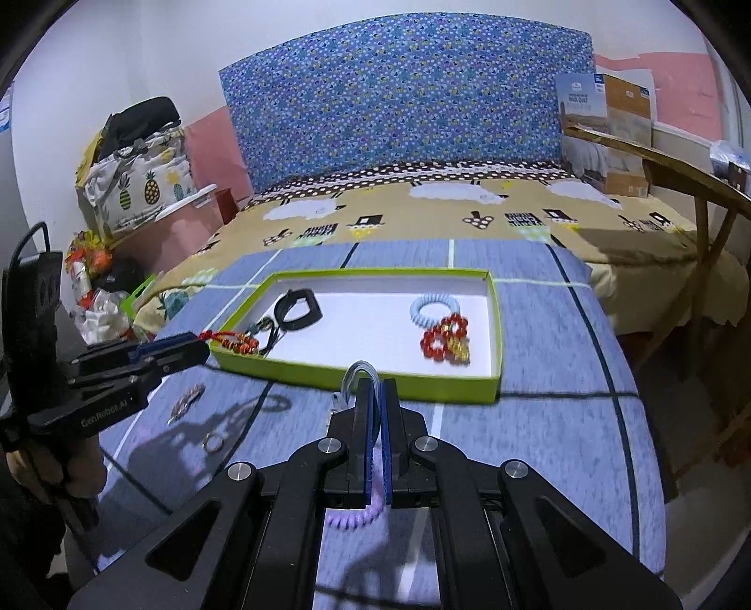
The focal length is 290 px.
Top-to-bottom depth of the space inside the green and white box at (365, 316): 29 millimetres
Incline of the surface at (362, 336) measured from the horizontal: 1 degree
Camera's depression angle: 35 degrees
